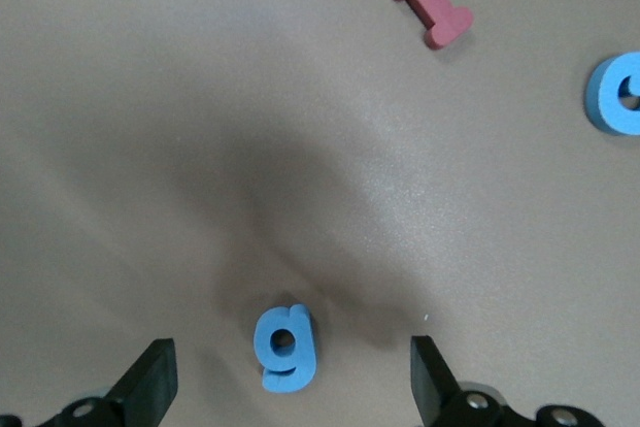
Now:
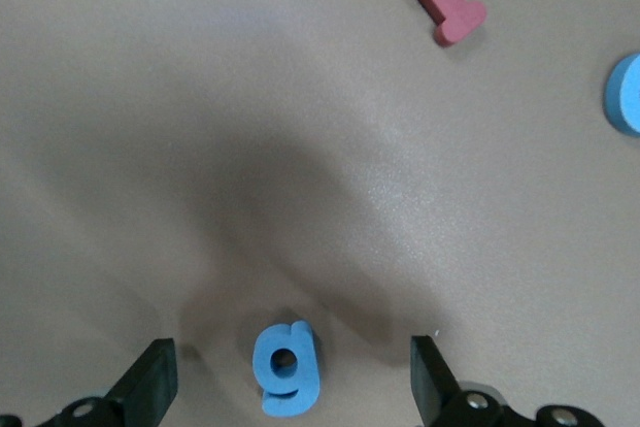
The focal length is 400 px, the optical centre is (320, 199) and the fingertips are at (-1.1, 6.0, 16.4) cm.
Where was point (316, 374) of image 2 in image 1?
[313, 354]
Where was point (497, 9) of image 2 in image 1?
[483, 15]
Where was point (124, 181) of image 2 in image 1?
[136, 172]
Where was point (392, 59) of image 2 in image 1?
[385, 61]
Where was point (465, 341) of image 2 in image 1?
[452, 326]
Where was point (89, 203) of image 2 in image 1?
[104, 193]
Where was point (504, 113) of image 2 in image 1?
[490, 112]
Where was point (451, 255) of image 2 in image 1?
[440, 244]
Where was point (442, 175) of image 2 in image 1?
[432, 169]
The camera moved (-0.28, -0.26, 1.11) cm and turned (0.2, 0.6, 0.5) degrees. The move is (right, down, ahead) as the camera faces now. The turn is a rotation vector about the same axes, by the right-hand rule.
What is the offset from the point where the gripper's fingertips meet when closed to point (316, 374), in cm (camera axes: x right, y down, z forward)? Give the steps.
Match in image 1: (313, 354)
Lens distortion: small
Without the rotation = (313, 354) rotated by (-0.2, -0.6, -0.5) degrees = (310, 356)
Parallax in y = 356 − 374 = -18 px
Pixels from centre = 356 − 199 = 157 px
Depth = (focal length × move down − pixels from centre × move ahead) / parallax = (400 × (-0.26) − 157 × 1.11) / (-18) = (-104 − 174.27) / (-18) = -278.27 / (-18) = 15.5 cm
Right of the camera = (x − centre x) × depth / focal length = (316 − 320) × 15.5 / 400 = -0.2 cm
Down from the camera = (y − centre y) × depth / focal length = (374 − 199) × 15.5 / 400 = 6.8 cm
Offset = (right, down, depth) − fingertips = (-0.2, 6.8, 15.5) − (-1.1, 6.0, 16.4) = (0.9, 0.8, -0.9) cm
Would closing now pinch that exact spot? yes
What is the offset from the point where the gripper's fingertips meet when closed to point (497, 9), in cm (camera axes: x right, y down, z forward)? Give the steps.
Match in image 1: (483, 15)
Lens distortion: small
Without the rotation = (483, 15) rotated by (-0.2, -0.6, -0.5) degrees = (476, 16)
Parallax in x = 476 − 497 = -21 px
Pixels from centre = 476 − 320 = 156 px
Depth = (focal length × move right − pixels from centre × move ahead) / parallax = (400 × (-0.28) − 156 × 1.11) / (-21) = (-112 − 173.16) / (-21) = -285.16 / (-21) = 13.6 cm
Right of the camera = (x − centre x) × depth / focal length = (497 − 320) × 13.6 / 400 = 6.0 cm
Down from the camera = (y − centre y) × depth / focal length = (9 − 199) × 13.6 / 400 = -6.5 cm
Offset = (right, down, depth) − fingertips = (6.0, -6.5, 13.6) − (-1.1, 6.0, 16.4) = (7.1, -12.5, -2.8) cm
Would closing now pinch that exact spot? no
